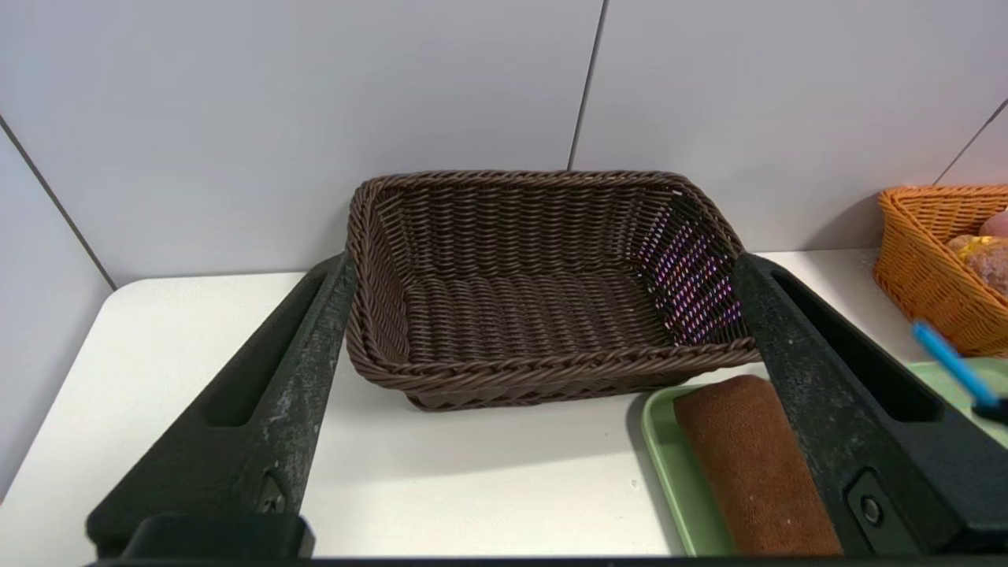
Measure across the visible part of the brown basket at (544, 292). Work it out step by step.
True size ≈ 18.7 cm
Opposite edges: (541, 173), (555, 399)
Size in the image = √((555 − 541)² + (399 − 173)²) = 226 px
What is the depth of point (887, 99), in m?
0.445
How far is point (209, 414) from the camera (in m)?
0.073
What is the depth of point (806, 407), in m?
0.090
